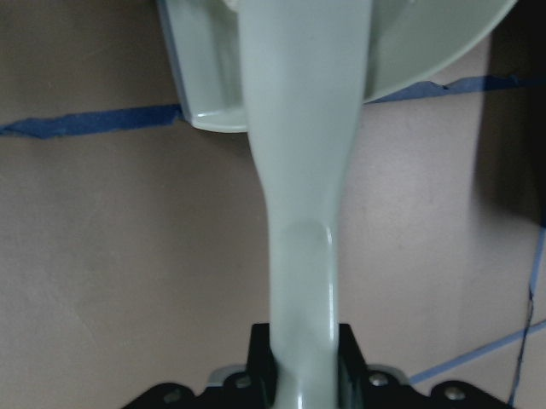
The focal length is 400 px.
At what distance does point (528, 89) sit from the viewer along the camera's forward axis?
289mm

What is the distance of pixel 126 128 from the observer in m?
0.19

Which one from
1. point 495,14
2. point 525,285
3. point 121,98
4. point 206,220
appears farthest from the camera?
point 525,285

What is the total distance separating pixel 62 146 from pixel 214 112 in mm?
74

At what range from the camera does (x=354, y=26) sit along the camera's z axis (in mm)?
134

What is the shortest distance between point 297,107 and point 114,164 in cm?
10.7

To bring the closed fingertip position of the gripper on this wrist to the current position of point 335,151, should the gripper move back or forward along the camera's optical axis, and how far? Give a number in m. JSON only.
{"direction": "back", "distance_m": 0.020}

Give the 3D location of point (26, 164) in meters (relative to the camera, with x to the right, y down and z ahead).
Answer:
(-0.114, -0.019, 0.181)

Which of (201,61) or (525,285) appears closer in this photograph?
(201,61)

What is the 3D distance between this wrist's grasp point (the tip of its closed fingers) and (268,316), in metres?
0.10

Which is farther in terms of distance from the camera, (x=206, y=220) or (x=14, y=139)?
(x=206, y=220)

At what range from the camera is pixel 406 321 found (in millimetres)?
309

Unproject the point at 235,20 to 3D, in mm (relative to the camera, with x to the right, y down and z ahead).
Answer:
(-19, -91, 193)

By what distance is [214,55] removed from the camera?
195mm

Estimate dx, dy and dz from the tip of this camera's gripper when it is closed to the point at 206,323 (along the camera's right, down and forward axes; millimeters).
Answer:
(-54, 14, 81)

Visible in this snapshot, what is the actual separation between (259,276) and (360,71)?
14.5 centimetres

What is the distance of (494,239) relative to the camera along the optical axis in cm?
32.1

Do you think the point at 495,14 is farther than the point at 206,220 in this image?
No

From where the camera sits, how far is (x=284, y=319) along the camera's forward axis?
0.14m

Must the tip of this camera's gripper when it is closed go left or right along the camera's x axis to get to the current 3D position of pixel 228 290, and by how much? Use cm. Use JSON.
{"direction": "left", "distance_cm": 4.1}

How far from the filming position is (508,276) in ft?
1.12

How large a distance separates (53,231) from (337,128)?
0.15 meters

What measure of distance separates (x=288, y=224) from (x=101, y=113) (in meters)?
0.11

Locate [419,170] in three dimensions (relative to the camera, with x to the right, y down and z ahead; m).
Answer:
(0.099, -0.024, 0.271)

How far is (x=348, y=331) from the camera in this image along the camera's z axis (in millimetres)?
149

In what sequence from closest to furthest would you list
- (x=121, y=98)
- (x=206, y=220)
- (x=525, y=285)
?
(x=121, y=98), (x=206, y=220), (x=525, y=285)
